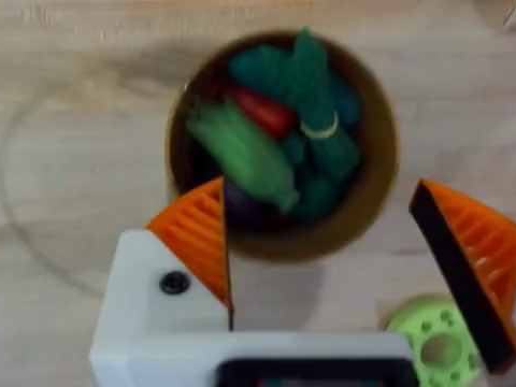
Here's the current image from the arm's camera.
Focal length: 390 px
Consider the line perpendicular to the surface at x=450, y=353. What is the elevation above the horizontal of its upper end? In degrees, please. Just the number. 49
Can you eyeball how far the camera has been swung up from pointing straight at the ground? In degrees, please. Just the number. 8
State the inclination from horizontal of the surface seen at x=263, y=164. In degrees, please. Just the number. 19
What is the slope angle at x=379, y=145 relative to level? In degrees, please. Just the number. 76
